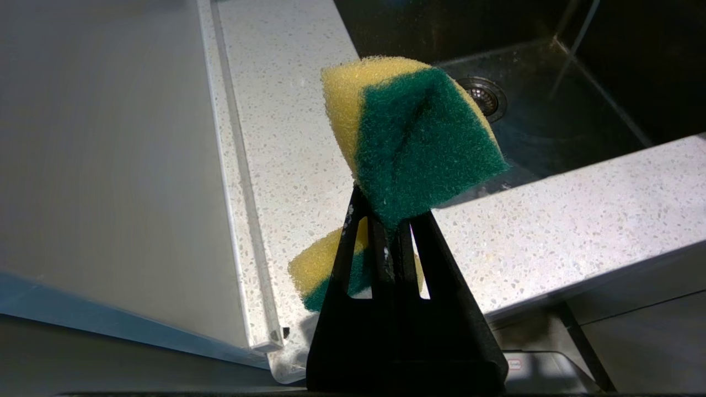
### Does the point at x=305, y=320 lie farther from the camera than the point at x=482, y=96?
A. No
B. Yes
A

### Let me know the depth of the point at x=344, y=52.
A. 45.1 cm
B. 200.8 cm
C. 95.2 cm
A

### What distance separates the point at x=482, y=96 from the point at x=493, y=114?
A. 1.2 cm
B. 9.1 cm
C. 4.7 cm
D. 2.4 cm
C

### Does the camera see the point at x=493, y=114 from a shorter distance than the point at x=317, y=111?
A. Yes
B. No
B

